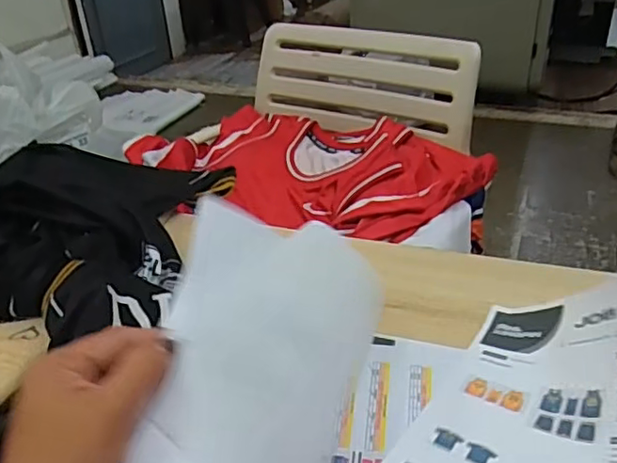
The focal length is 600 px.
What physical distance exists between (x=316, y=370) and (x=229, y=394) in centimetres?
8.8

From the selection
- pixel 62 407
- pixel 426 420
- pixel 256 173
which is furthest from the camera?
pixel 256 173

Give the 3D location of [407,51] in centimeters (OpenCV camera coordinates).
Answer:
(16.8, -30.4, 100.7)

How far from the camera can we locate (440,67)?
3.194 feet

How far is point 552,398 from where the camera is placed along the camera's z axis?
46.5cm

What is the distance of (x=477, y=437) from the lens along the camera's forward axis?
432 mm

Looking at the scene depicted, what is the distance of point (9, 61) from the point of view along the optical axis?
224.0cm

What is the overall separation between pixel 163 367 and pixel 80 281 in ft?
0.939

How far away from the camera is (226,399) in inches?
13.03

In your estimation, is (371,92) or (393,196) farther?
(371,92)

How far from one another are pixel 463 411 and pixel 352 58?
2.524ft

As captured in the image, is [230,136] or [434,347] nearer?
[434,347]

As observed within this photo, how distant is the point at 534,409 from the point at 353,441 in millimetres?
143

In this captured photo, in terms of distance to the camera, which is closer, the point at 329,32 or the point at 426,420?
the point at 426,420

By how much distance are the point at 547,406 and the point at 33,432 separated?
36.6cm

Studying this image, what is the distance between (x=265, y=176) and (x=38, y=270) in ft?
1.606

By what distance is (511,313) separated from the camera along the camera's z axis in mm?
566

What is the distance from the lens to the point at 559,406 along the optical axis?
0.457m

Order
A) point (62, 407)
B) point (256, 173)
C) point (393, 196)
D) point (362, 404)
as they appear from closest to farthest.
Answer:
1. point (62, 407)
2. point (362, 404)
3. point (393, 196)
4. point (256, 173)

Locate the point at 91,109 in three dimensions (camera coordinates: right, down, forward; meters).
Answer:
(-0.736, -0.414, 2.024)

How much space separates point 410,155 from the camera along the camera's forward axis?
0.948m

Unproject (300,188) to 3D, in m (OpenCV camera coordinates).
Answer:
(-0.013, -0.070, 0.969)

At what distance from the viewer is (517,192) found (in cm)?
214.5
